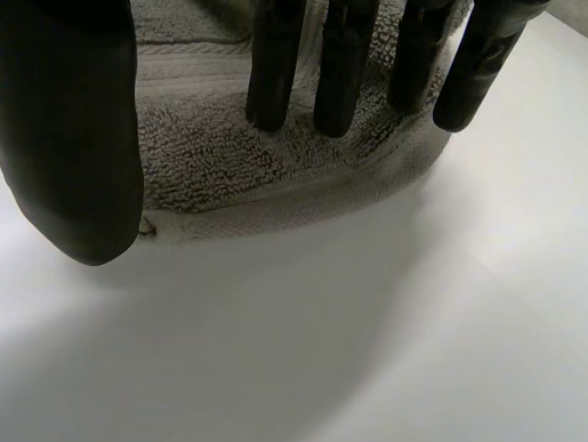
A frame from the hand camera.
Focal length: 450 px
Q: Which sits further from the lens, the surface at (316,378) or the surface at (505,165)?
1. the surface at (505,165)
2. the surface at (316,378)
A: 1.
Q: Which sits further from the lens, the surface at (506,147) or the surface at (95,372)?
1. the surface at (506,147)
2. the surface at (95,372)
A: 1.
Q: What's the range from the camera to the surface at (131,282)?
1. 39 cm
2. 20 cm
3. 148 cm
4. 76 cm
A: 2.
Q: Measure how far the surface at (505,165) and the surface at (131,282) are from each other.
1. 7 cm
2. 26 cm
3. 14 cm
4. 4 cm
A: 2.
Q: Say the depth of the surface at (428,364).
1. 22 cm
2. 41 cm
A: 1.
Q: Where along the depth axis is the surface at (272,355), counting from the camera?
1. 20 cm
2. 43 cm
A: 1.
